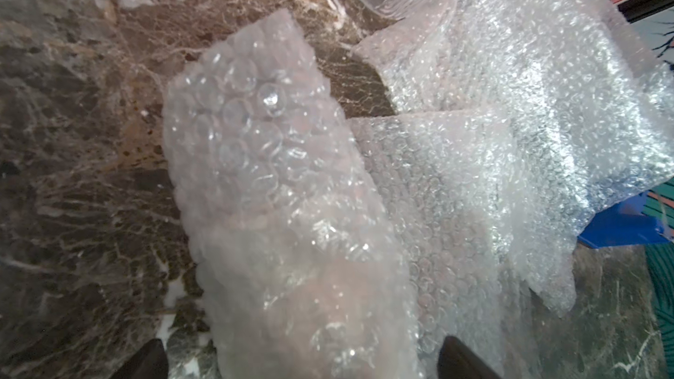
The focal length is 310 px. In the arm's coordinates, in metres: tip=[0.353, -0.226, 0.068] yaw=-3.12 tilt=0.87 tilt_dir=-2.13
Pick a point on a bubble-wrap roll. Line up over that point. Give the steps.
Bubble-wrap roll: at (310, 205)
Going straight down, the gripper lands at: (235, 322)
Error right in the picture ~ 0.004 m
Error up in the picture ~ 0.042 m
Picture right, in the arm's axes = (cos(yaw), sin(yaw)) = (cos(-3.12), sin(-3.12)) = (-1.000, -0.022)
Picture up, in the arm's axes = (-sin(yaw), cos(yaw)) = (0.022, -1.000)
Move = error right * picture right + error up * picture up = 0.004 * (-1.000, -0.022) + 0.042 * (0.022, -1.000) = (-0.003, -0.042) m
Goal = tip + move = (0.353, -0.226) + (-0.003, -0.042) = (0.350, -0.268) m
Distance to move = sqrt((-0.003)**2 + (-0.042)**2) = 0.042 m
Lined up already (within 0.02 m)? 0.042 >= 0.02, so no
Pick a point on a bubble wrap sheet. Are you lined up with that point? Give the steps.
Bubble wrap sheet: at (520, 41)
Going straight down, the gripper lands at: (235, 322)
Error right in the picture ~ 0.246 m
Error up in the picture ~ 0.201 m
Picture right, in the arm's axes = (cos(yaw), sin(yaw)) = (cos(-3.12), sin(-3.12)) = (-1.000, -0.022)
Picture up, in the arm's axes = (-sin(yaw), cos(yaw)) = (0.022, -1.000)
Move = error right * picture right + error up * picture up = 0.246 * (-1.000, -0.022) + 0.201 * (0.022, -1.000) = (-0.242, -0.206) m
Goal = tip + move = (0.353, -0.226) + (-0.242, -0.206) = (0.111, -0.432) m
Distance to move = sqrt((-0.242)**2 + (-0.206)**2) = 0.318 m
Lined up (within 0.02 m)? 0.318 >= 0.02, so no
